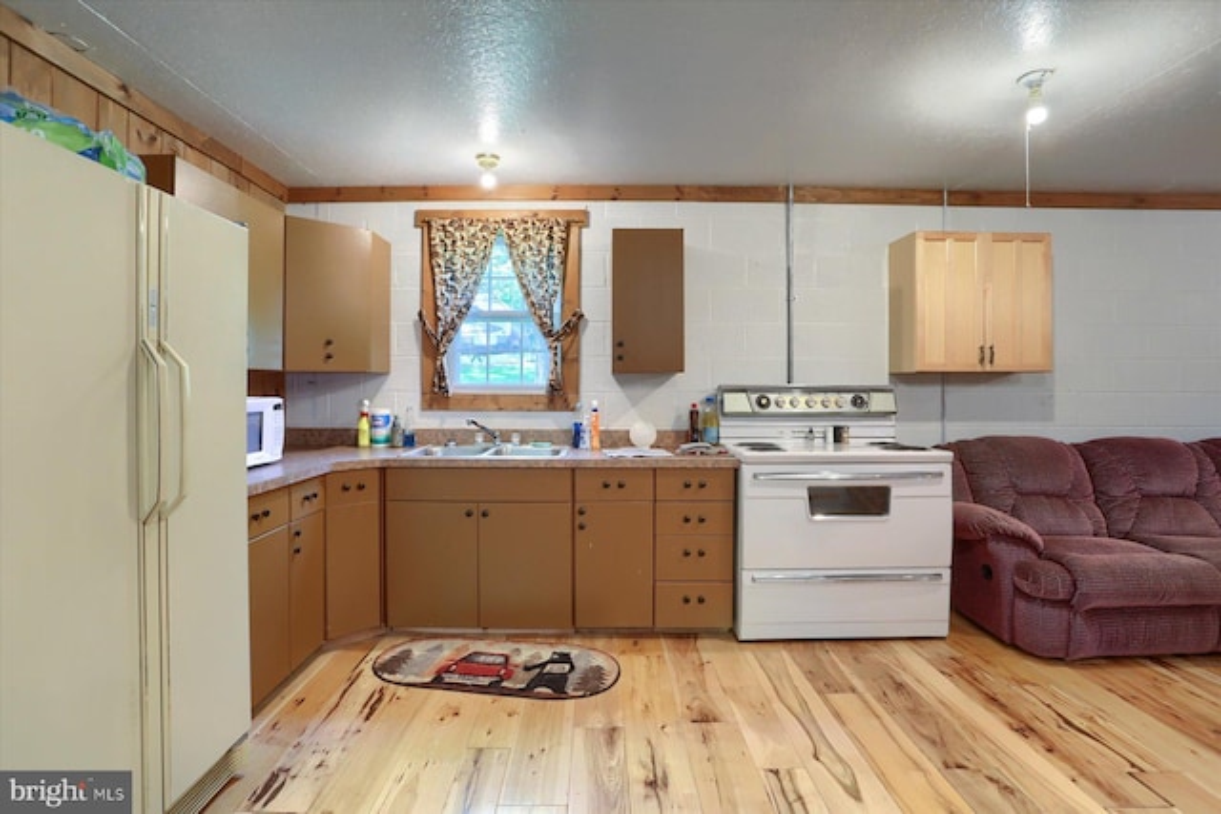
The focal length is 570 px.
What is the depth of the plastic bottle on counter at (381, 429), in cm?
323.6
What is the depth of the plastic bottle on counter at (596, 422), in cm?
319.7
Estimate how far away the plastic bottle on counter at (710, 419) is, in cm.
322.3
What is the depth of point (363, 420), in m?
3.232
